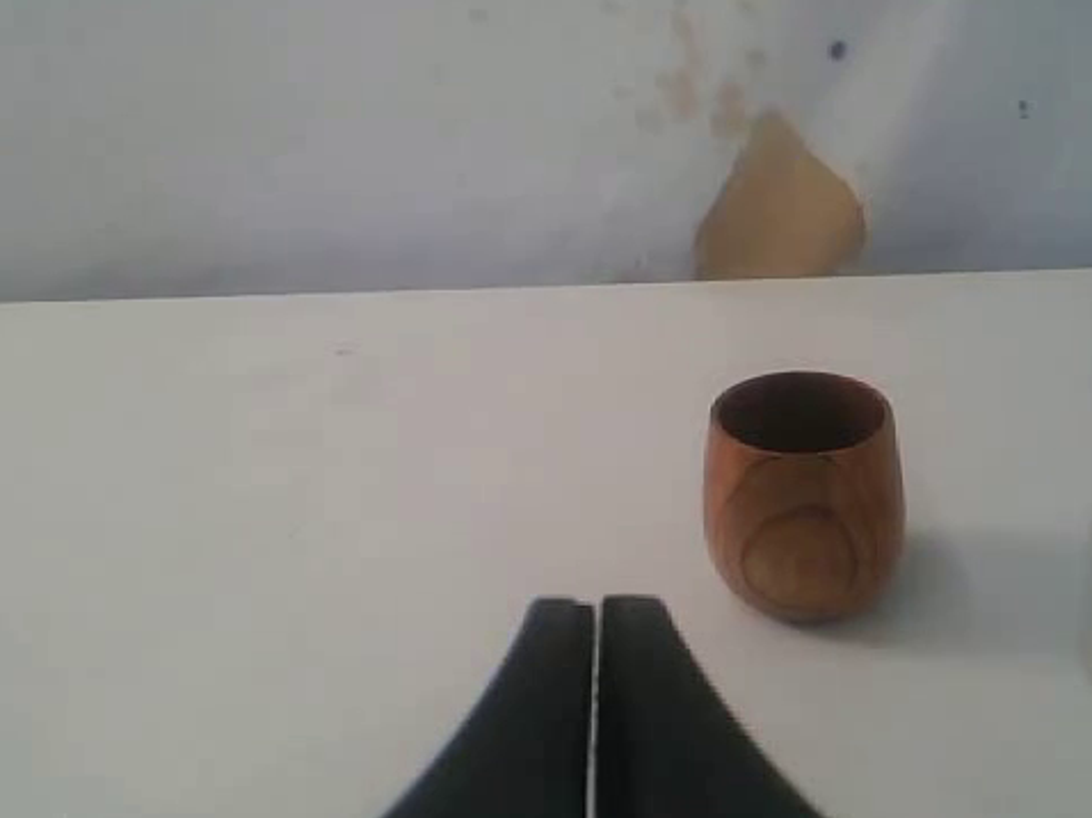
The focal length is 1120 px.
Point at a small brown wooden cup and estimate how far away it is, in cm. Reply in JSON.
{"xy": [800, 480], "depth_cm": 38.8}
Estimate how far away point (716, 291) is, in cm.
74.1
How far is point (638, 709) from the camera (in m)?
0.09
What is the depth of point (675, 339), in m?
0.68
